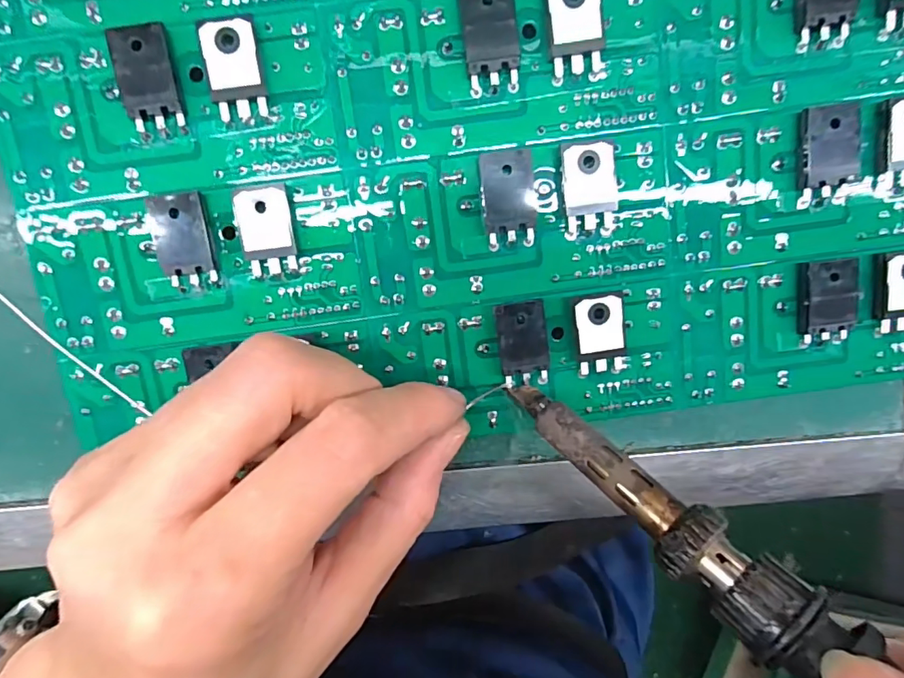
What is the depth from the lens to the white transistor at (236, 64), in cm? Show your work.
Edge pixels: (223, 19), (243, 121)
Physical size across the line of sight ≈ 2.9 cm
Apparent size = √((243 − 223)² + (121 − 19)²) = 104 px
Focal length ≈ 510 px
Distance = focal length × physical size ÷ apparent size = 510 × 2.9 ÷ 104 = 14.2 cm
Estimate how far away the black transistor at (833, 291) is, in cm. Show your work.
Edge pixels: (829, 260), (829, 332)
Physical size across the line of sight ≈ 2.2 cm
Apparent size = 332 − 260 = 72 px
Distance = focal length × physical size ÷ apparent size = 510 × 2.2 ÷ 72 = 15.6 cm
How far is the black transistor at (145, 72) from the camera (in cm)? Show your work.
Edge pixels: (134, 26), (161, 134)
Physical size across the line of sight ≈ 3.1 cm
Apparent size = √((161 − 134)² + (134 − 26)²) = 111 px
Distance = focal length × physical size ÷ apparent size = 510 × 3.1 ÷ 111 = 14.2 cm
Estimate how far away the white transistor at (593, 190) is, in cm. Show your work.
Edge pixels: (594, 141), (604, 236)
Physical size across the line of sight ≈ 2.8 cm
Apparent size = √((604 − 594)² + (236 − 141)²) = 96 px
Distance = focal length × physical size ÷ apparent size = 510 × 2.8 ÷ 96 = 14.9 cm
